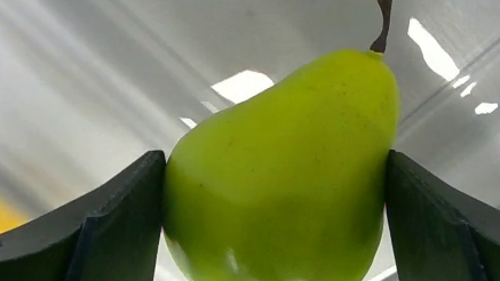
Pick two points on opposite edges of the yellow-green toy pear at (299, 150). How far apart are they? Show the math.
Physical size ≈ 6.2 cm
Edges: (186, 135), (384, 162)
Size in pixels = √((384 − 186)² + (162 − 135)²) = 200 px
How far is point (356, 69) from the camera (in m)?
0.152
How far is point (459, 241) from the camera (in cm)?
8.6
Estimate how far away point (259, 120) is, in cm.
13.4
